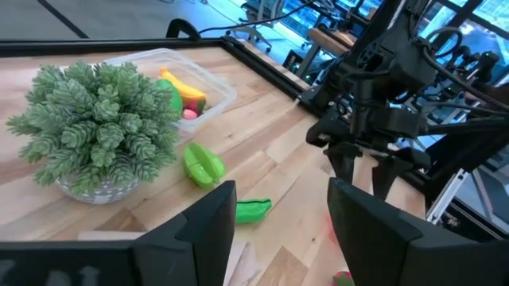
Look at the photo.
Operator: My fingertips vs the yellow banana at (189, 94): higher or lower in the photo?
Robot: lower
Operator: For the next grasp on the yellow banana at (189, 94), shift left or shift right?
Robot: left
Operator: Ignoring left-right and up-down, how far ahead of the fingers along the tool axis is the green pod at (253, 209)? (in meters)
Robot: 0.198
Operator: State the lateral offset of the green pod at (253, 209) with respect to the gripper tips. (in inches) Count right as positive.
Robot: -0.6
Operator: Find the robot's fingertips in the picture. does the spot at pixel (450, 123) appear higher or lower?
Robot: higher
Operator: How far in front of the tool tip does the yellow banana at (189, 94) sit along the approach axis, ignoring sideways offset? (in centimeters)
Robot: 37.6
